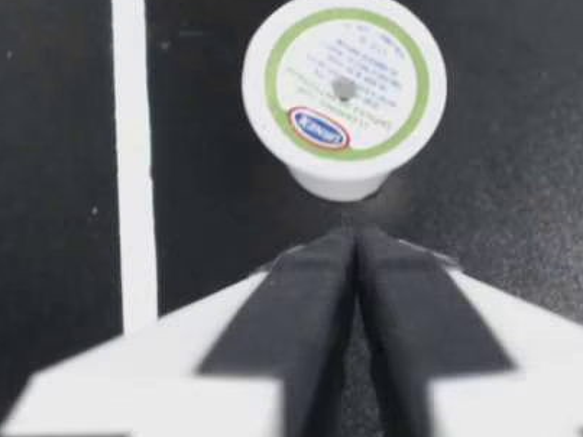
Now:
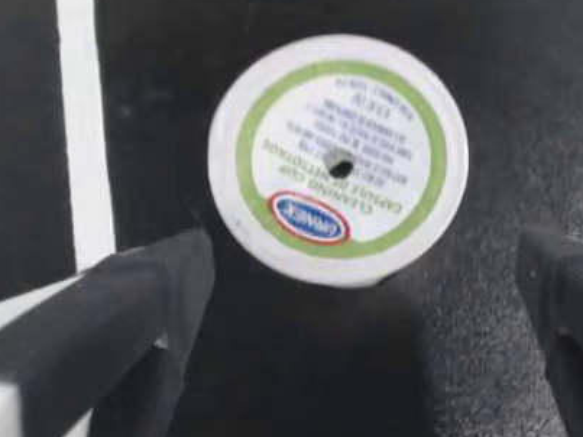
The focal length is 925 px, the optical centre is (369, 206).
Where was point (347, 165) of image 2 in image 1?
[351, 91]
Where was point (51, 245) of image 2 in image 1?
[97, 149]
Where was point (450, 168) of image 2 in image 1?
[431, 98]
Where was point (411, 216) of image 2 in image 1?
[398, 132]
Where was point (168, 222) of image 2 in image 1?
[195, 137]
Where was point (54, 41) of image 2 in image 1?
out of view
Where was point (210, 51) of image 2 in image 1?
[237, 2]
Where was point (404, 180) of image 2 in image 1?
[394, 104]
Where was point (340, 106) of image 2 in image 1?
[348, 44]
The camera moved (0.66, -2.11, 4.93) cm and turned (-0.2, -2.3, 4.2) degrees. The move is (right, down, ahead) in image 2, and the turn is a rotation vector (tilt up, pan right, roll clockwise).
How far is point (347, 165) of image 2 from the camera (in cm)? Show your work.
Match in image 1: (351, 91)
Lens distortion: small
Without the rotation = (351, 91) rotated by (0.2, 2.3, -4.2) degrees = (380, 88)
Disparity in y = 88 - 165 = -77 px
Pixels from centre = 88 - 206 = -118 px
Depth = (focal length · move down - pixels from centre · move ahead) / disparity = (925 · (-2.11) - (-118) · 4.93) / (-77) = (-1951.75 - (-581.74)) / (-77) = -1370.01 / (-77) = 17.8 cm
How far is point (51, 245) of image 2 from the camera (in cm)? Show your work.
Match in image 1: (97, 149)
Lens distortion: small
Without the rotation = (97, 149) rotated by (0.2, 2.3, -4.2) degrees = (133, 165)
Disparity in x = 133 - 51 = 82 px
Pixels from centre = 133 - 369 = -236 px
Depth = (focal length · move right - pixels from centre · move ahead) / disparity = (925 · 0.66 - (-236) · 4.93) / 82 = (610.5 - (-1163.48)) / 82 = 1773.98 / 82 = 21.6 cm
